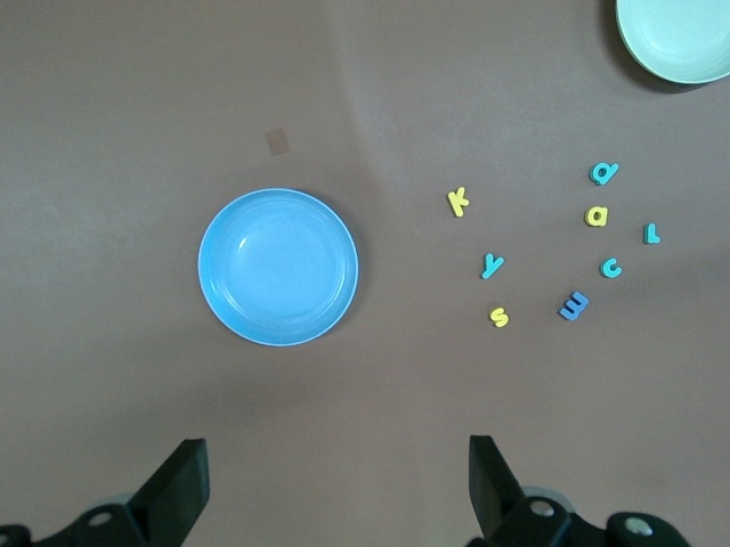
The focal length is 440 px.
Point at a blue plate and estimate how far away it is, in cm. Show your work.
Pixel: (277, 268)
Endpoints: (197, 267), (358, 267)
Size in pixels = 358 − 197 = 161 px
Actual size ≈ 19.9 cm
Distance from the camera = focal length × actual size / size in pixels = 440 × 19.9 / 161 = 54.4 cm
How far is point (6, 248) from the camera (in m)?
0.558
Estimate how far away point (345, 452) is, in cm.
61.1
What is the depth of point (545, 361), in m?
0.601
